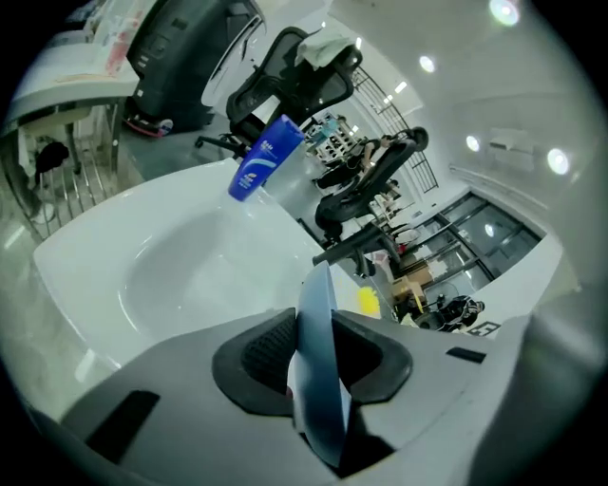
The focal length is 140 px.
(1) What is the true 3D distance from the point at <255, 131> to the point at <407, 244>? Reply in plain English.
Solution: The 3D distance between the point at <255, 131> and the point at <407, 244> comes to 5374 mm.
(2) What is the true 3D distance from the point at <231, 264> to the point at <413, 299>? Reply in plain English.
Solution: The 3D distance between the point at <231, 264> and the point at <413, 299> comes to 3450 mm.
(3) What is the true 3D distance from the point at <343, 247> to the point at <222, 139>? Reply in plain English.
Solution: The 3D distance between the point at <343, 247> and the point at <222, 139> comes to 1485 mm.
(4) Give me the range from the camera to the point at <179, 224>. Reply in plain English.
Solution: From the viewpoint of this photo, the point at <179, 224> is 166 mm away.
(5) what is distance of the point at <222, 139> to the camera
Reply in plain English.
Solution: The point at <222, 139> is at a depth of 1052 mm.
